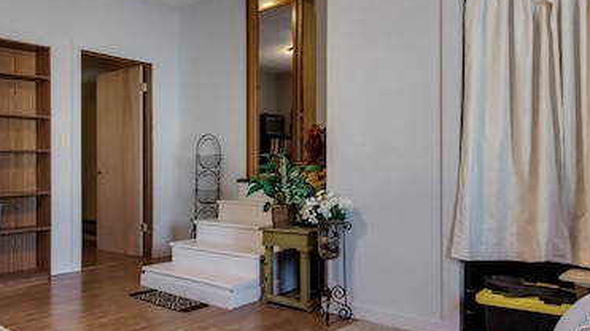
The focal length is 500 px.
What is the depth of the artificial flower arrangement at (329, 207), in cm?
329.1
